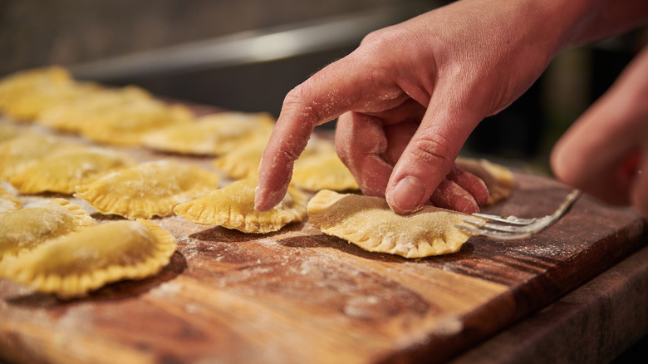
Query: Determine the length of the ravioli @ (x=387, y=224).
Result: 7.4 cm
